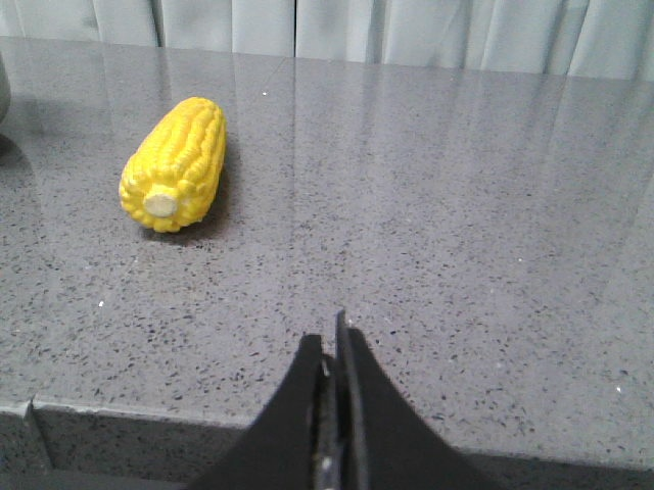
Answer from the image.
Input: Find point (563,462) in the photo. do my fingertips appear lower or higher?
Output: higher
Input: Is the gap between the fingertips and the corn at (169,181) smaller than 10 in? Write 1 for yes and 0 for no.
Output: 1
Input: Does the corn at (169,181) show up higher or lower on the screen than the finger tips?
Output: higher
